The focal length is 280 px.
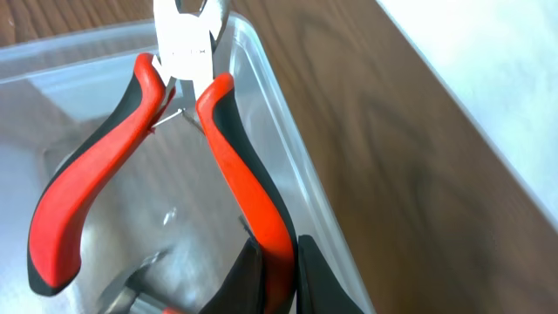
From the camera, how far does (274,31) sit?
0.290m

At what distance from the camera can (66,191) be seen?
7.9 cm

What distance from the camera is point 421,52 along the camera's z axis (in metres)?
0.318

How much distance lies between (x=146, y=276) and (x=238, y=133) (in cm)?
19.3

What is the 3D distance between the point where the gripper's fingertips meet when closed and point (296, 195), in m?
0.162

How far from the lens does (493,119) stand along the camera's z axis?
29.1 centimetres

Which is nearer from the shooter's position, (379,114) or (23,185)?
(23,185)

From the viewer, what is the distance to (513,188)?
30.4 cm

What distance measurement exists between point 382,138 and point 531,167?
0.156 meters

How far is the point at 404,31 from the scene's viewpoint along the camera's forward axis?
32.1 centimetres

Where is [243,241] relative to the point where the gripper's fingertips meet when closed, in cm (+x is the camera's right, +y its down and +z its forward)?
(-2.7, 3.7, 14.4)

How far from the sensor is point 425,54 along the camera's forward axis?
0.316m

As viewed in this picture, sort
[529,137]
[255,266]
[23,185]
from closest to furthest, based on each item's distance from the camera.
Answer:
[255,266] → [23,185] → [529,137]

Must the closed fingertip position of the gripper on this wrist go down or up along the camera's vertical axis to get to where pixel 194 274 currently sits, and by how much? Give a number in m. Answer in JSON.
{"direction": "down", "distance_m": 0.060}

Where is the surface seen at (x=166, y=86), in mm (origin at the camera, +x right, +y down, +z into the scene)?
(-31, -19, 79)

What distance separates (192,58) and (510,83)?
0.992ft

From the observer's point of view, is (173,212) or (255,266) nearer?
(255,266)

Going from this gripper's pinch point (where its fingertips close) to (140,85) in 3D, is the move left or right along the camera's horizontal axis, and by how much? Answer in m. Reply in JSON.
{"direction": "left", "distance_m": 0.037}

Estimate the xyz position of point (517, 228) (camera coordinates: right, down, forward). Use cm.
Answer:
(25.3, 7.7, 29.4)

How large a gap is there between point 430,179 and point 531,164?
0.341 ft

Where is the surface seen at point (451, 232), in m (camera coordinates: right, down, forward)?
(0.173, 0.076, 0.279)

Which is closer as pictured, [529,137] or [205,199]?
[205,199]

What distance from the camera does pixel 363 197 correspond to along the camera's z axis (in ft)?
0.883

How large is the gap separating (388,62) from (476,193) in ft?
0.549

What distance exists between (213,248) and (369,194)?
15.1cm

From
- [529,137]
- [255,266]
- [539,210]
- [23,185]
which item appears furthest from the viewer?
[539,210]

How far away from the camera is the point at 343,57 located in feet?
0.986
